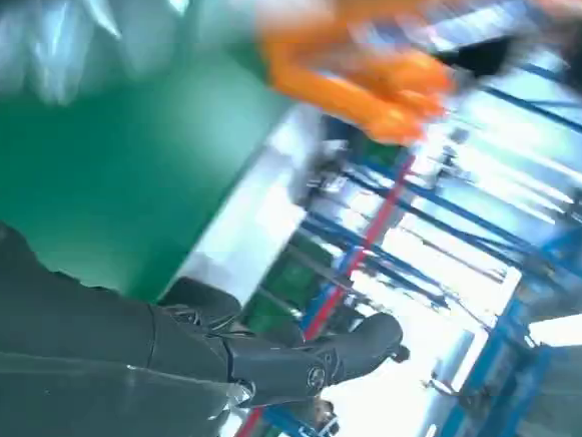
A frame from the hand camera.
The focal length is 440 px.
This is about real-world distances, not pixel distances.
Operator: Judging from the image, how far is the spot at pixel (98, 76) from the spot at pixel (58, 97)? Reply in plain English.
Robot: The spot at pixel (58, 97) lies at a distance from the spot at pixel (98, 76) of about 4.8 centimetres.
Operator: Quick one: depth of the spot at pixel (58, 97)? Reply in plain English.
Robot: From the lens, the spot at pixel (58, 97) is about 40.4 centimetres away.
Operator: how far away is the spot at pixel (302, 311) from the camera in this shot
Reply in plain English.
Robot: The spot at pixel (302, 311) appears at a camera distance of 260.3 centimetres.
